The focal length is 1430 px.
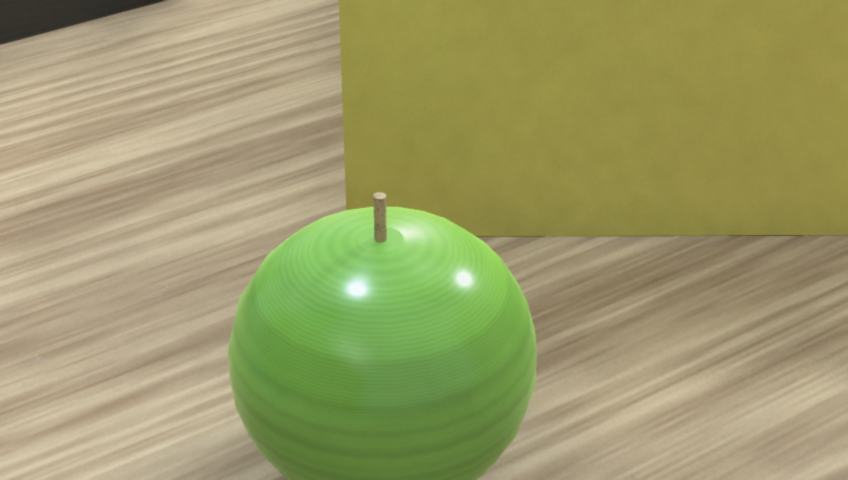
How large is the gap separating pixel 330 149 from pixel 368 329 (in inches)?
6.55

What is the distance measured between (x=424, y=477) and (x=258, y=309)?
1.82 inches

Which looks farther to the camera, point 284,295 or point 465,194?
point 465,194

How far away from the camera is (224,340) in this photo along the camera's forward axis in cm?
35.2

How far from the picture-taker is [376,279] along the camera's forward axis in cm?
27.4

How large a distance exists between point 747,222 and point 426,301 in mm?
144

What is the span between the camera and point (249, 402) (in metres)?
0.282

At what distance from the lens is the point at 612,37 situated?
35.5cm

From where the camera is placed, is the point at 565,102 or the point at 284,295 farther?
the point at 565,102

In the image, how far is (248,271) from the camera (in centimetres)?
37.6

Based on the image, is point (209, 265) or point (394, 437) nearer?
point (394, 437)

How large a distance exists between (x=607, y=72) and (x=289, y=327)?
0.417 ft

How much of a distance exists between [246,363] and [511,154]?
11.9cm

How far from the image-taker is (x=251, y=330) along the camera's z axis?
11.08 inches

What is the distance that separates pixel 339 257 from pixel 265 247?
0.109m

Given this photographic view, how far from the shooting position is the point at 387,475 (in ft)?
0.903

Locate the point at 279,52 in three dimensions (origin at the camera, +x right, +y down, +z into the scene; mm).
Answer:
(-49, -63, 482)

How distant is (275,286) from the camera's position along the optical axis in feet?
0.923

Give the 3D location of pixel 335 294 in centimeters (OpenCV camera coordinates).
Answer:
(-1.7, 1.0, 27.3)

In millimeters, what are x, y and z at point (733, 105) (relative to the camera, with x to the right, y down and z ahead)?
(79, -34, 366)

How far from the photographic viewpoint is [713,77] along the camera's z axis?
362 millimetres

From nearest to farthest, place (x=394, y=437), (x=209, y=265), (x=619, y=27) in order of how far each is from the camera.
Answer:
(x=394, y=437), (x=619, y=27), (x=209, y=265)

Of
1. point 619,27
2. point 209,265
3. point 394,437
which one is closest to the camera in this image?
point 394,437
